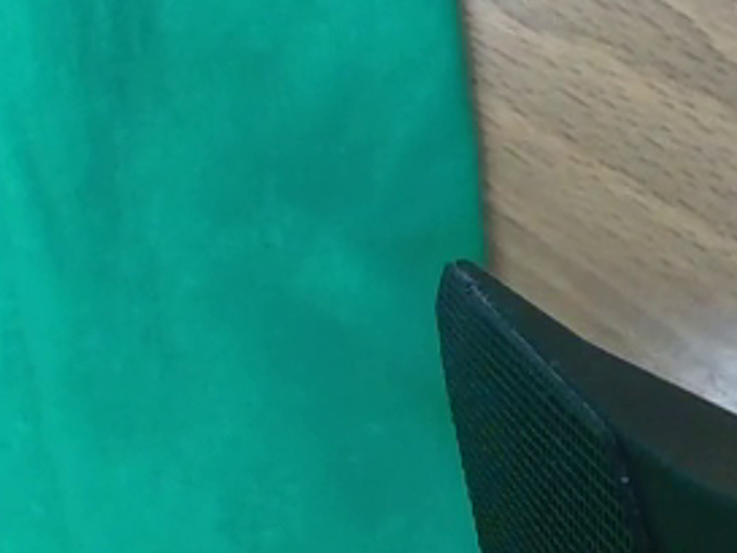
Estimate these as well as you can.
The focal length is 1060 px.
The camera is separated from the spot at pixel (114, 87) by 19.6 cm.
Looking through the camera, the spot at pixel (298, 389) is about 20.9 cm away.
The vector from the spot at pixel (168, 486) to the spot at pixel (174, 500) has a length of 0.3 cm.
The camera sees the spot at pixel (174, 500) at a depth of 22.6 cm.
The spot at pixel (168, 486) lies at roughly 22.5 cm from the camera.
The real-world distance between the spot at pixel (63, 257) and the spot at pixel (457, 516) is approximately 9.1 cm.
In this image, the depth of the spot at pixel (271, 284) is roughly 20.4 cm.
